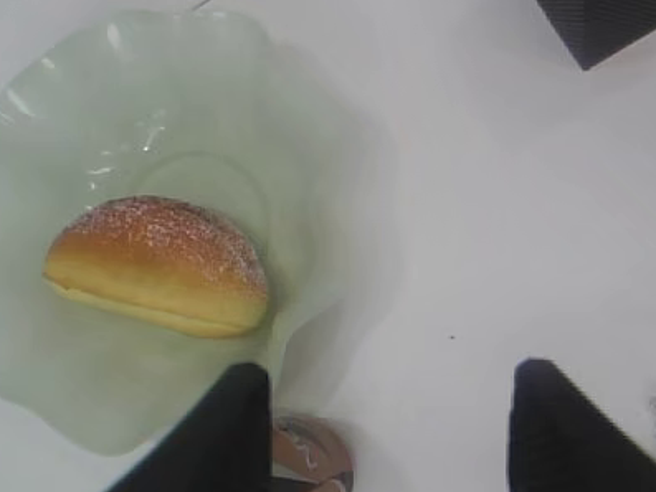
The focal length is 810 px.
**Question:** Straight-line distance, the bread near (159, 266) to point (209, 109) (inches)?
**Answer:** 4.1

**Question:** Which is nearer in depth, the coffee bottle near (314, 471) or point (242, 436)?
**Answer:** point (242, 436)

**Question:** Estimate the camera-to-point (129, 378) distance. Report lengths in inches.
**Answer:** 16.7

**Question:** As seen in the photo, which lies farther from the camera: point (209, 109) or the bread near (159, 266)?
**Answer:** point (209, 109)

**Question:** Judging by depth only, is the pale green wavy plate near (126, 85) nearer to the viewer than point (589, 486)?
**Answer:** Nope

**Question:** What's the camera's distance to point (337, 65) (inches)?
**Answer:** 17.4

